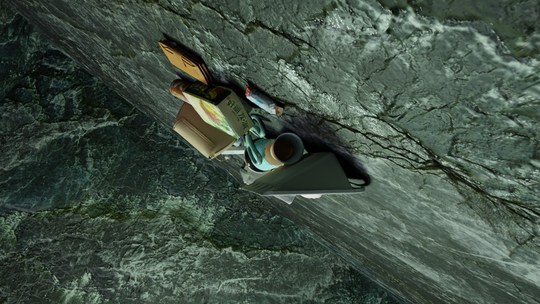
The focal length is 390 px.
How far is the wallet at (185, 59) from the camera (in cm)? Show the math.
Edge pixels: (158, 43), (211, 78)
Real size ≈ 16.2 cm
Size in pixels = √((211 − 158)² + (78 − 43)²) = 64 px
Depth = focal length × real size ÷ size in pixels = 390 × 16.2 ÷ 64 = 98.7 cm
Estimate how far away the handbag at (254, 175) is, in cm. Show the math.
Edge pixels: (239, 170), (294, 196)
Real size ≈ 22.7 cm
Size in pixels = √((294 − 239)² + (196 − 170)²) = 61 px
Depth = focal length × real size ÷ size in pixels = 390 × 22.7 ÷ 61 = 145.1 cm
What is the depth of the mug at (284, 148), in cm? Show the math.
Edge pixels: (272, 148), (304, 148)
Real size ≈ 8.3 cm
Size in pixels = 304 − 272 = 32 px
Depth = focal length × real size ÷ size in pixels = 390 × 8.3 ÷ 32 = 101.2 cm
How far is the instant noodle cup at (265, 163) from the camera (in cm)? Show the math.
Edge pixels: (247, 164), (283, 164)
Real size ≈ 10.4 cm
Size in pixels = 283 − 247 = 36 px
Depth = focal length × real size ÷ size in pixels = 390 × 10.4 ÷ 36 = 112.7 cm
